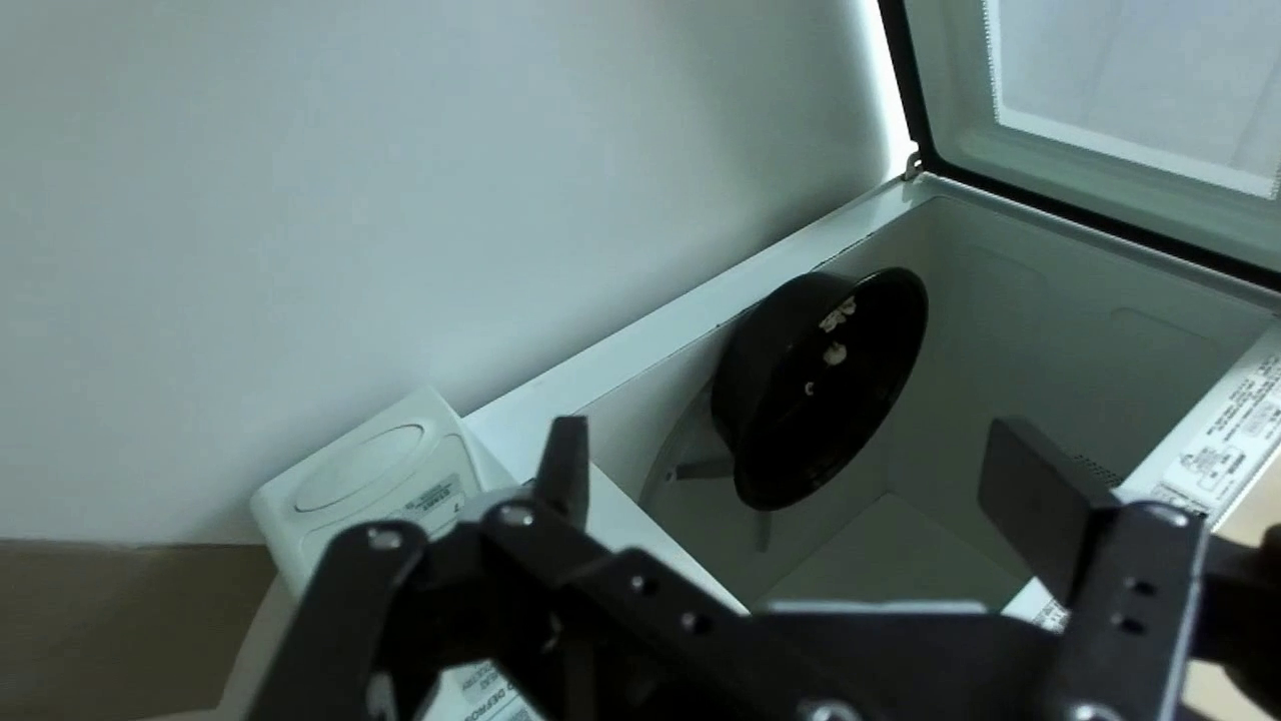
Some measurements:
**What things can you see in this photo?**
An open white microwave with a black bowl and a glass turntable inside, a plain wall, and the dark gripper in front.

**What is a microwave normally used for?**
Heating food

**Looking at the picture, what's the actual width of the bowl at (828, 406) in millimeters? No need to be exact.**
Edge to edge, the bowl at (828, 406) spans 161 mm.

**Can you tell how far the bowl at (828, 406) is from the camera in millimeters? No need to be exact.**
The bowl at (828, 406) has a depth from the camera of 547 mm.

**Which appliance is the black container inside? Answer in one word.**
Microwave

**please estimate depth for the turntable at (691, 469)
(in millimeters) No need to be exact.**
The depth of the turntable at (691, 469) is 521 mm.

